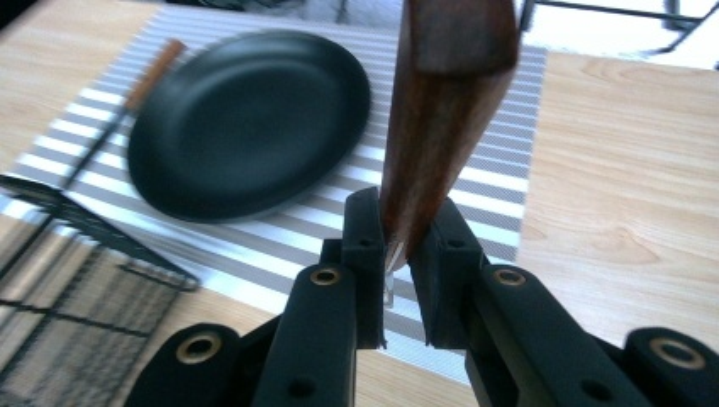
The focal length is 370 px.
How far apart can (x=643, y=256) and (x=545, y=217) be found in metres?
0.06

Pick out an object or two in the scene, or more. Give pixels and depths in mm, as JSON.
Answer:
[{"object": "caddy", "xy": [77, 246], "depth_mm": 297}]

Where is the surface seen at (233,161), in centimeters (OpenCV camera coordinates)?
(-10.5, -3.4, 30.7)

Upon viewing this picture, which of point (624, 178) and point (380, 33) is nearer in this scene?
point (624, 178)

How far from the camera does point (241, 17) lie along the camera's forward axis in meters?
0.43

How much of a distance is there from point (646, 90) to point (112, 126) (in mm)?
484

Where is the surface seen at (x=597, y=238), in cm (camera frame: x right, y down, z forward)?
(15.9, 2.3, 24.3)

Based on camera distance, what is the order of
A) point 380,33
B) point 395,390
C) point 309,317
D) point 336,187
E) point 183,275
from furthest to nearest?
point 380,33 > point 336,187 > point 183,275 > point 395,390 > point 309,317

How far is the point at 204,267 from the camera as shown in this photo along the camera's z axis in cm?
27.2

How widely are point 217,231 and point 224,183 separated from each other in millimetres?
39

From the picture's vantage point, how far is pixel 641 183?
258 mm

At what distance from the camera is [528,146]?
287 millimetres

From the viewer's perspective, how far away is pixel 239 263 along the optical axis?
26.9 centimetres

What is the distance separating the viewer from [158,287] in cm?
26.8

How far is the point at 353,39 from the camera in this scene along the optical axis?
0.38m

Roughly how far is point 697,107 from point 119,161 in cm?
48.8

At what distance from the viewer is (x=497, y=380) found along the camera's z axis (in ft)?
0.22

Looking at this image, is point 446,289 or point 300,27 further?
point 300,27
